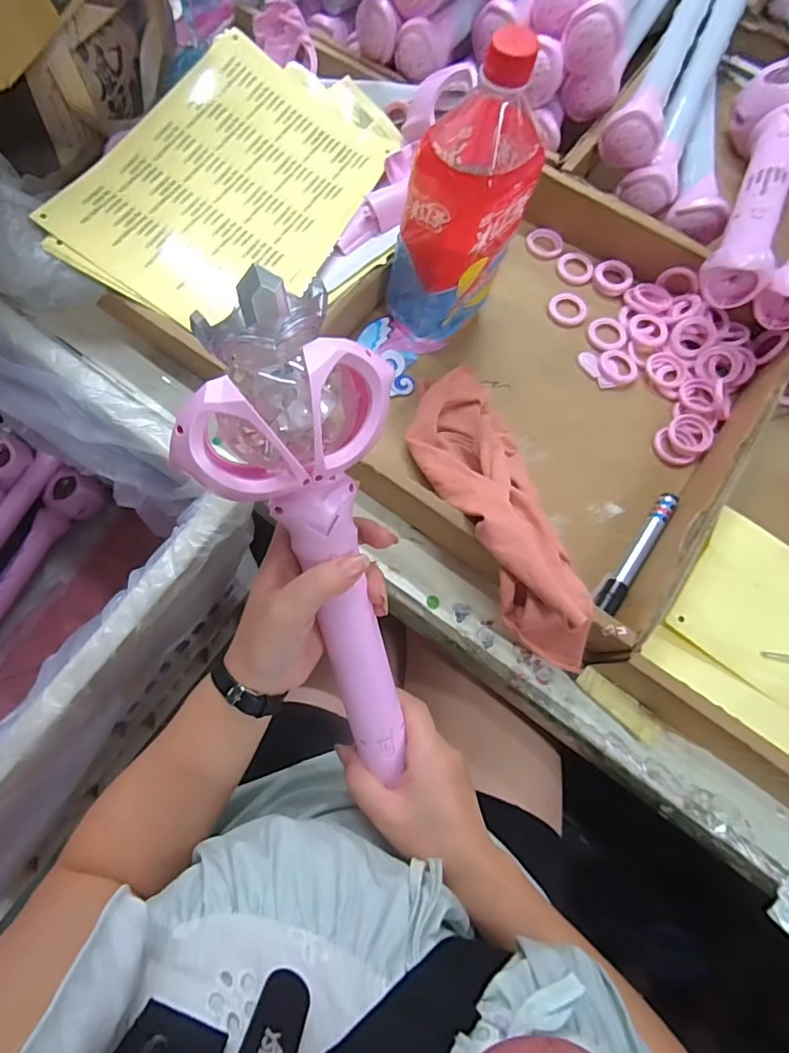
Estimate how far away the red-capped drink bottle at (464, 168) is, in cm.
40.9
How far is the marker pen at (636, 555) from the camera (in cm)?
42.5
